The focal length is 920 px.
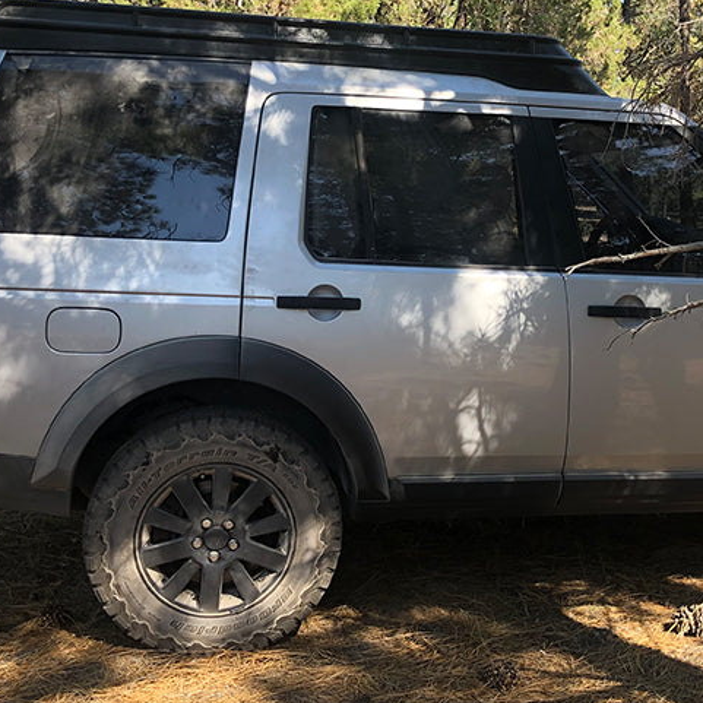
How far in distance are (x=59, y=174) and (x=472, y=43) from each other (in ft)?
5.17

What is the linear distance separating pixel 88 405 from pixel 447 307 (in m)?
1.26

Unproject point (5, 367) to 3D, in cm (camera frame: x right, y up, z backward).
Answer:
(-112, -5, -295)

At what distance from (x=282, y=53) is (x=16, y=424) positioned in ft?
5.19

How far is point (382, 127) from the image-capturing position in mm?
3244

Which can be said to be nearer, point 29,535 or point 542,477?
point 542,477

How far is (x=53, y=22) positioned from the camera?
3.08 meters

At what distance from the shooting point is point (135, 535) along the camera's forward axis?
3064 mm

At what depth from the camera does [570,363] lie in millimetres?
3287

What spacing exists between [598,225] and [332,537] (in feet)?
4.85

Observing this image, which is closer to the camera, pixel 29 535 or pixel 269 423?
pixel 269 423

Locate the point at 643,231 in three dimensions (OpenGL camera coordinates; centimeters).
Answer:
(109, 45, -345)

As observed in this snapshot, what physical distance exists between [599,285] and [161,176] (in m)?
1.59

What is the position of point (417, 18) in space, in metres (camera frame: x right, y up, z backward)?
(0.97, 4.89, -13.44)

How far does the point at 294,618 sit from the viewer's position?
320cm

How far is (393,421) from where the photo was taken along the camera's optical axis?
319 cm

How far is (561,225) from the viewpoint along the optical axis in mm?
3340

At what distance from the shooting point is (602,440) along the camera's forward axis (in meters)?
3.34

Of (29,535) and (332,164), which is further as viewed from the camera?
(29,535)

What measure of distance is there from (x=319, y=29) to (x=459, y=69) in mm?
535

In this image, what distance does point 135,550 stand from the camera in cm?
307
